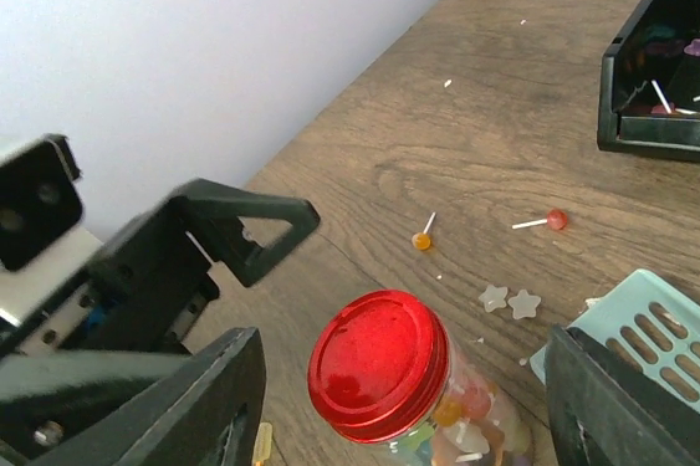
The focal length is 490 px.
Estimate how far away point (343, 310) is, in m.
0.231
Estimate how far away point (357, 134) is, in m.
0.609
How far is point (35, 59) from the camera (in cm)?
54.6
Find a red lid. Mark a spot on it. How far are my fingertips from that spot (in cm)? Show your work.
Where the fingertips would meet: at (403, 357), depth ≈ 9.5 cm
Red lid: at (377, 374), depth ≈ 20.0 cm
Ahead = object depth - fingertip depth = 20.0 - 9.5 = 10.5 cm
Right of the fingertips ≈ -0.9 cm
Down from the fingertips ≈ 4.5 cm
Distance = √(ahead² + right² + down²) = √(10.5² + (-0.9)² + 4.5²) = 11.5 cm
